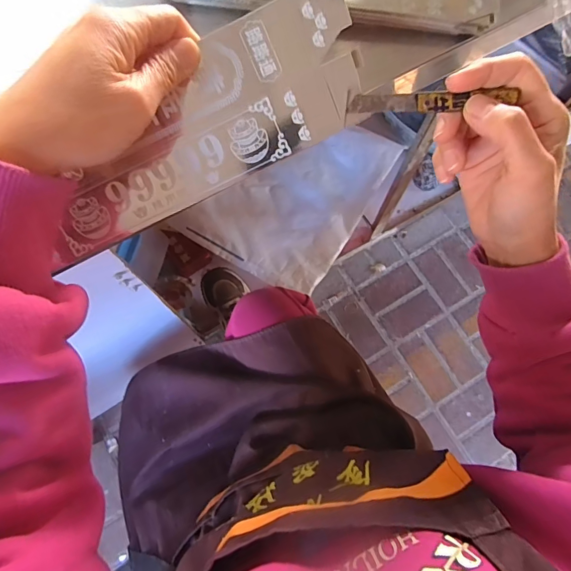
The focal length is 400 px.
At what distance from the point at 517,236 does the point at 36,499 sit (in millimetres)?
329

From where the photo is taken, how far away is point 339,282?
1143 millimetres

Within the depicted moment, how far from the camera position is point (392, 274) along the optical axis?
116.4 centimetres

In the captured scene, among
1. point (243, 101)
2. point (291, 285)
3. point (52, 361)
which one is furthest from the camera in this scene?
point (291, 285)

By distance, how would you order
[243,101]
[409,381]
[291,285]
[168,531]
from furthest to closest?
[409,381], [291,285], [168,531], [243,101]

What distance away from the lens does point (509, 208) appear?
0.819 ft

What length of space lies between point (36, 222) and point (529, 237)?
0.29m

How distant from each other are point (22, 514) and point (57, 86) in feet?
0.70

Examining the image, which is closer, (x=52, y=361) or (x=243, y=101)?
(x=52, y=361)

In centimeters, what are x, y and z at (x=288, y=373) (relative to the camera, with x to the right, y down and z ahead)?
(0.3, 11.2, 50.3)

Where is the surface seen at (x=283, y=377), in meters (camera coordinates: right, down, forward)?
(-0.003, 0.116, 0.499)

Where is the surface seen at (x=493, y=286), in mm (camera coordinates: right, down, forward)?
(165, 1, 313)

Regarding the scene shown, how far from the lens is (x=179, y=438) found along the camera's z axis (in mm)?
522

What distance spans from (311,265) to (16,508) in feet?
2.23

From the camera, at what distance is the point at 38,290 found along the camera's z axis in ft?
0.72

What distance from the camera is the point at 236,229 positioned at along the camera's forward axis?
2.794ft

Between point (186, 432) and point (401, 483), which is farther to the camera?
point (186, 432)

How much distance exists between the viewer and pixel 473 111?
0.24m

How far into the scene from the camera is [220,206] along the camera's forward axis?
0.87 m

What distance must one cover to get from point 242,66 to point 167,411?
0.47 meters

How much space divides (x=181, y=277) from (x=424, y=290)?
684 mm

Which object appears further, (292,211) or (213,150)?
(292,211)

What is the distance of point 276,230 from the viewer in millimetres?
859
